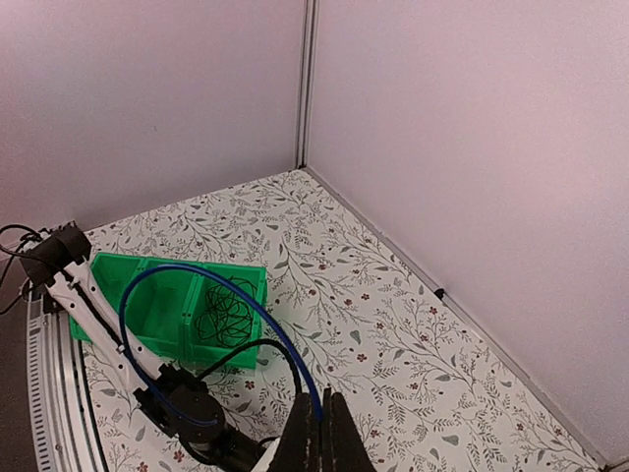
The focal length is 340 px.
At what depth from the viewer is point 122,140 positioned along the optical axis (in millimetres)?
738

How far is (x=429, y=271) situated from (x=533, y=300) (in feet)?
0.858

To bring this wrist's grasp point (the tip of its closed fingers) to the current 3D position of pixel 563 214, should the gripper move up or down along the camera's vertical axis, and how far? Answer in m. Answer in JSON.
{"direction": "up", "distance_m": 0.081}

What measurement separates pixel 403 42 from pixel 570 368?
27.79 inches

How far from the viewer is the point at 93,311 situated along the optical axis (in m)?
0.325

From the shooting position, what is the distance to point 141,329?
55.3 centimetres

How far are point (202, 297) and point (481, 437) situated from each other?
54.5 cm

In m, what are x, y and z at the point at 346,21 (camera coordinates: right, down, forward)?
(0.074, -0.515, 0.700)

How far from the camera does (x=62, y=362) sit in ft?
1.551

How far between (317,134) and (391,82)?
1.144 ft

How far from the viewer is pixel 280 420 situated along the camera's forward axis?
467mm

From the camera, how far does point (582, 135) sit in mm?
361

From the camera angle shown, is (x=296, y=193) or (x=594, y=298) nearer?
(x=594, y=298)

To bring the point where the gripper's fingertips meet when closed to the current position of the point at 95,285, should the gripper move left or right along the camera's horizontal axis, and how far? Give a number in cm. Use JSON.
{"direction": "left", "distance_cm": 26.2}

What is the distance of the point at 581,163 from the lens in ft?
1.231

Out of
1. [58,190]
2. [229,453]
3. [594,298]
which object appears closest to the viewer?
[229,453]

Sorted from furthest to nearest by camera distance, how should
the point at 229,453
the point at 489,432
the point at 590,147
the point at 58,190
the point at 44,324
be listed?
the point at 58,190
the point at 44,324
the point at 489,432
the point at 590,147
the point at 229,453

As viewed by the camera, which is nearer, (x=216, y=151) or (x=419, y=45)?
(x=419, y=45)

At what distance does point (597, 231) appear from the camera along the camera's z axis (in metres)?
0.378

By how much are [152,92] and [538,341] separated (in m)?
1.010

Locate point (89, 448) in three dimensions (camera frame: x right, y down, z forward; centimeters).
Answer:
(-36.0, 34.2, 37.1)

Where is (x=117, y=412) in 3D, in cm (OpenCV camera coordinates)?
(-32.7, 29.5, 43.1)

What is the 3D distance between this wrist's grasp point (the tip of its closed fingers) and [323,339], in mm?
516

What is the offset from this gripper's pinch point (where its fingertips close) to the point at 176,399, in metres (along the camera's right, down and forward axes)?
(-0.146, 0.120, 0.204)

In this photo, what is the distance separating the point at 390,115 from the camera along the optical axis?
693 mm

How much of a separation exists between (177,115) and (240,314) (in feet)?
1.769

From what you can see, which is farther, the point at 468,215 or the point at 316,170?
the point at 316,170
